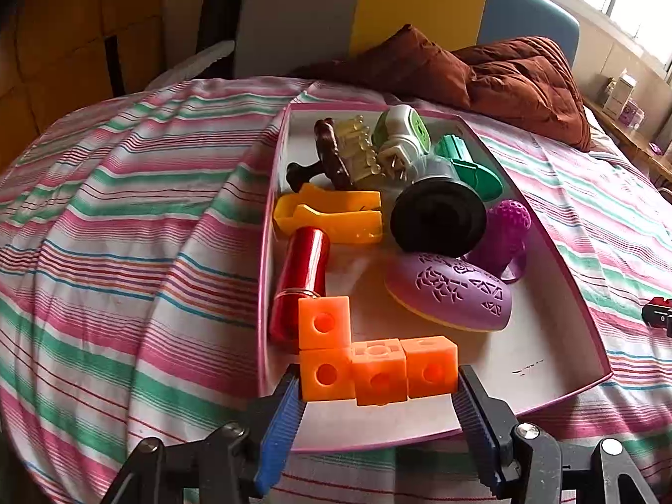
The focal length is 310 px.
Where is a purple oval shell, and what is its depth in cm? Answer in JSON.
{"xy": [448, 291], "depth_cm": 15.3}
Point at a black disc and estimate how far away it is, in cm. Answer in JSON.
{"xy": [439, 216], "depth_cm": 17.5}
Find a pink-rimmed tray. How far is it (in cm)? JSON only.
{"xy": [555, 320], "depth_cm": 18.5}
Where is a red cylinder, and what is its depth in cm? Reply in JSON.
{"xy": [302, 281], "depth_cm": 14.8}
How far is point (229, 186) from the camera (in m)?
0.207
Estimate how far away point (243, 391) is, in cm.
13.5
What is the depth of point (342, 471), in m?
0.123
